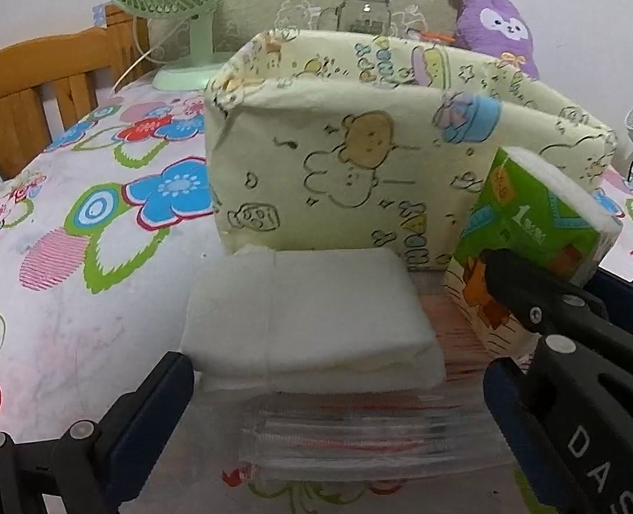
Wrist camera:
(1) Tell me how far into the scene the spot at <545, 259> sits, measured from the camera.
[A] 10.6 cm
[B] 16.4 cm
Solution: A
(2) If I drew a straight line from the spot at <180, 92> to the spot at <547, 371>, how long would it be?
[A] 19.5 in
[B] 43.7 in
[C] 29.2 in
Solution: A
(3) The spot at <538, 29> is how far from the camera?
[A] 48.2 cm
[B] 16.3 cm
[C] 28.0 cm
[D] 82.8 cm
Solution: A
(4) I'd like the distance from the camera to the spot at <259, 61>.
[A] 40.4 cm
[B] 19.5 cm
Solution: B
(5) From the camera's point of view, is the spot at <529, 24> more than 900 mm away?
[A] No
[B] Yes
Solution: A
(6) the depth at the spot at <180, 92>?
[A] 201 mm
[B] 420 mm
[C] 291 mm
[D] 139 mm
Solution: B
